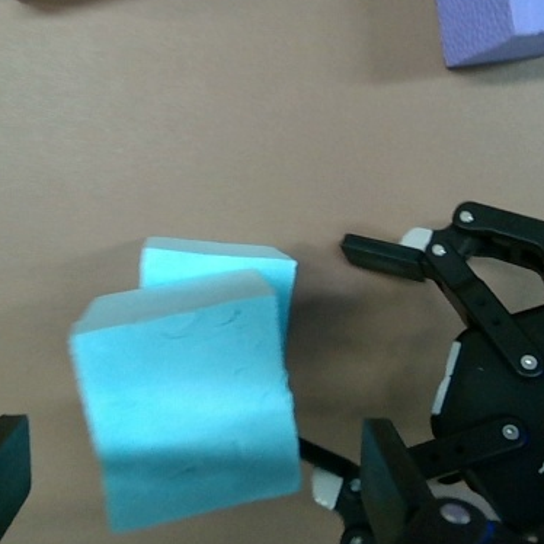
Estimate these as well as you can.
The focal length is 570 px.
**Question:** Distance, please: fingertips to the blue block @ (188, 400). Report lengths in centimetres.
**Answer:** Distance is 1.1 cm.

